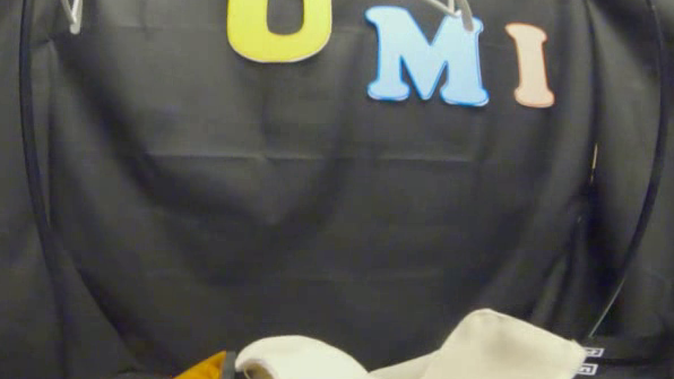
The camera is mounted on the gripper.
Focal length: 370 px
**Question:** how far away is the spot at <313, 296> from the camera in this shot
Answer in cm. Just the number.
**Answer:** 95

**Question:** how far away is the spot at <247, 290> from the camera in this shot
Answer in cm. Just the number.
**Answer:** 92

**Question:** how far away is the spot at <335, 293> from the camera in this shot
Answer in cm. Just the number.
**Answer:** 95

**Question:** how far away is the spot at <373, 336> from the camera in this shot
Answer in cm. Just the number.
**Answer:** 99

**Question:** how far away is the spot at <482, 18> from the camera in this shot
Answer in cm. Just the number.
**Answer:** 92

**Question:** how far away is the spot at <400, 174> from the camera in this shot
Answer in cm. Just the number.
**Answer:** 93

